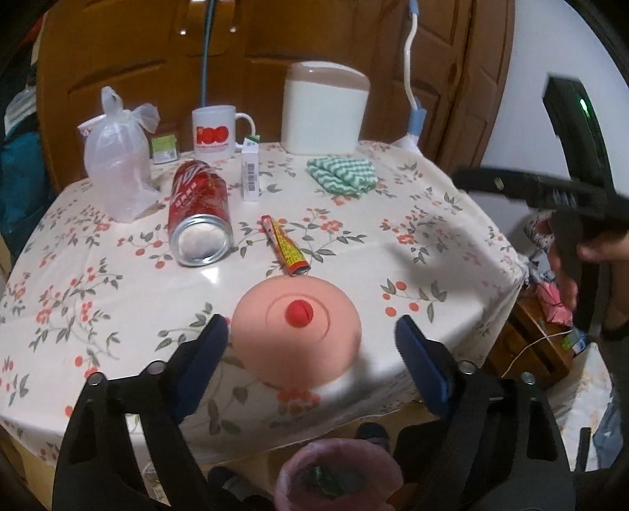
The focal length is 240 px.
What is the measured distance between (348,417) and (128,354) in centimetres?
16.6

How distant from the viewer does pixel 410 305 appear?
20.1 cm

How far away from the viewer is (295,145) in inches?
16.25

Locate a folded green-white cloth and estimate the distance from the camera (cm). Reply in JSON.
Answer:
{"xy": [342, 175], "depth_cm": 32.9}

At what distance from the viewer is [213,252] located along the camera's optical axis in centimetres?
19.8

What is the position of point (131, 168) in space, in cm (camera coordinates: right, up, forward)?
(-19.7, 9.8, 19.8)

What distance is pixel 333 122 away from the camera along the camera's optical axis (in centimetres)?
39.1

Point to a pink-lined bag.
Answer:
(338, 472)

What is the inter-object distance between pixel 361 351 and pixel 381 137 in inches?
23.99

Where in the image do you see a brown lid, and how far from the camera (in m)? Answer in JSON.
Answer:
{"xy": [329, 76], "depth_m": 0.332}

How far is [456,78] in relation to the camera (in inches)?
20.65

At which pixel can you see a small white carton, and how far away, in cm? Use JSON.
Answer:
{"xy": [251, 171], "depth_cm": 26.5}

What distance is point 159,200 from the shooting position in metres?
0.274

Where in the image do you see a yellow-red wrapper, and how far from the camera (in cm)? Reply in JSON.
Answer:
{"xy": [286, 245], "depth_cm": 20.5}

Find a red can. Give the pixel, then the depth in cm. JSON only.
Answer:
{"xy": [199, 212], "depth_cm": 17.4}

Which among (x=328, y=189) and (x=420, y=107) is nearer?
(x=328, y=189)

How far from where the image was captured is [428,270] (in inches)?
9.36

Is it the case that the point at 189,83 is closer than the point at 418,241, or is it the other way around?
the point at 418,241

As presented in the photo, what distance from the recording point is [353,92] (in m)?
0.361

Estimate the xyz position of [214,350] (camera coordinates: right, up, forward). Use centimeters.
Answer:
(-4.0, -3.8, 9.0)

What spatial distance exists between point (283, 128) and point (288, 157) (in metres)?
0.061

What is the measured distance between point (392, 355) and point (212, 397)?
129 mm

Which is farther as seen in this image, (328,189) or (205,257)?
(328,189)
